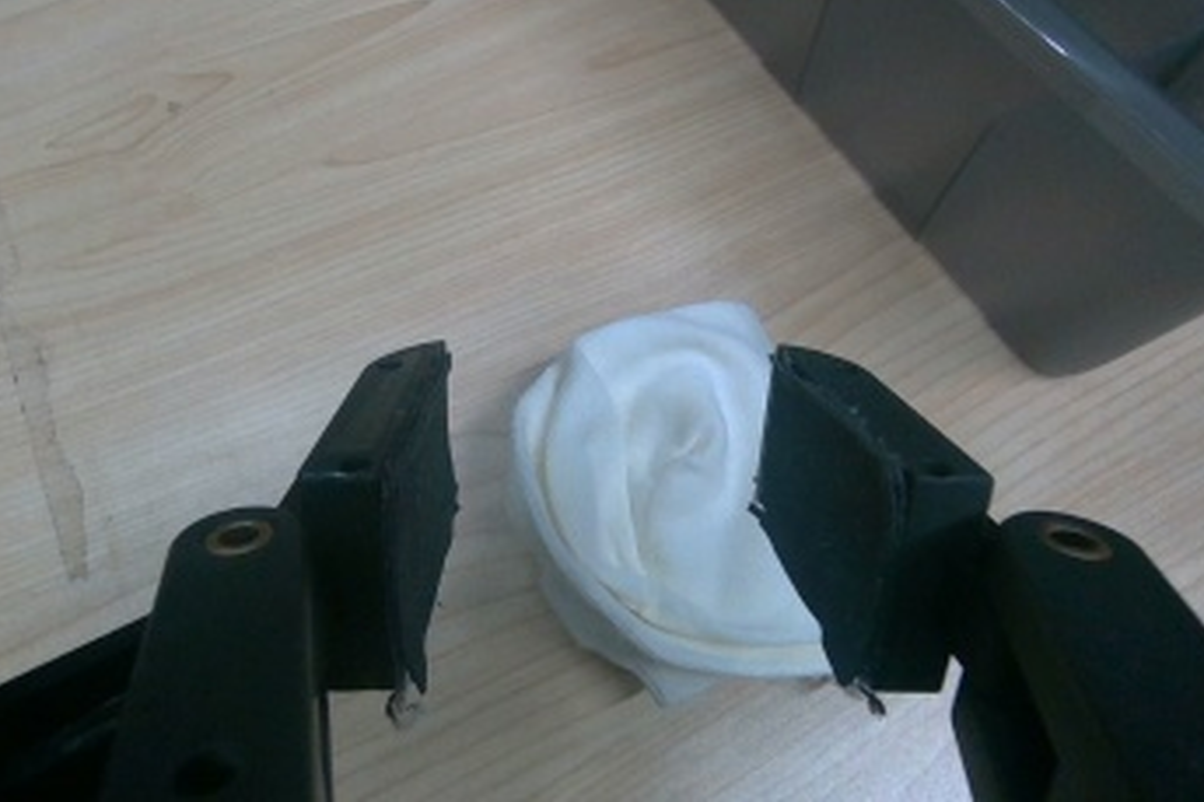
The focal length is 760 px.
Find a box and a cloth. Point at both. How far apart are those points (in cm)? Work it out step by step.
Box: at (1023, 173), depth ≈ 17.3 cm
Cloth: at (656, 488), depth ≈ 16.7 cm
Difference across the image ≈ 11.1 cm
Depth difference = 17.3 - 16.7 = 0.6 cm
Distance = √(difference across the image² + depth difference²) = √(11.1² + 0.6²) = 11.1 cm
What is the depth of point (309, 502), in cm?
7.5
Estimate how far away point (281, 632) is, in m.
0.060
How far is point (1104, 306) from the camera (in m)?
0.172
